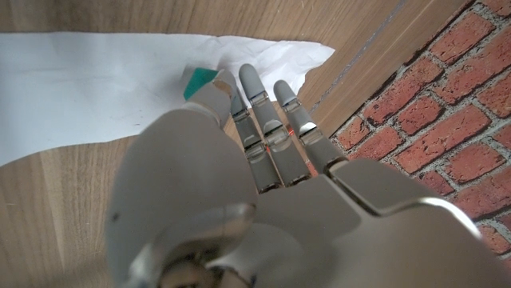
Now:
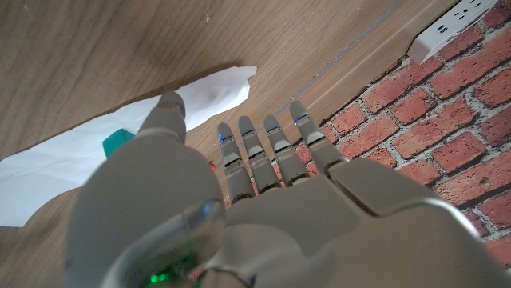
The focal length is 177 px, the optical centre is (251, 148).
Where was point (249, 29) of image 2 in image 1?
out of view
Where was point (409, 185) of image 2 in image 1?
on the gripper
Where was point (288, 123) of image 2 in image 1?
[375, 61]
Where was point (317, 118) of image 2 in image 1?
[409, 50]
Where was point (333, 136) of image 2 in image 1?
[434, 68]
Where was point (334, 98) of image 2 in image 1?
[438, 11]
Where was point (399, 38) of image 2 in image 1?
out of view
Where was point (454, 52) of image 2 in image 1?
out of view
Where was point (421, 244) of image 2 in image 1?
on the gripper
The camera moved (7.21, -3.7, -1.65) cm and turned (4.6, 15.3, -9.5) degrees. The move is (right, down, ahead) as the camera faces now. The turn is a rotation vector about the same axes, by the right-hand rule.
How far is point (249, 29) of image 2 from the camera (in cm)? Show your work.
In image 1: out of view, so can't triangulate
Depth by eye ≈ 17.5 cm
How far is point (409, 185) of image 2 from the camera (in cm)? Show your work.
In image 1: it moves with the camera, so can't triangulate
Depth by eye ≈ 6.0 cm
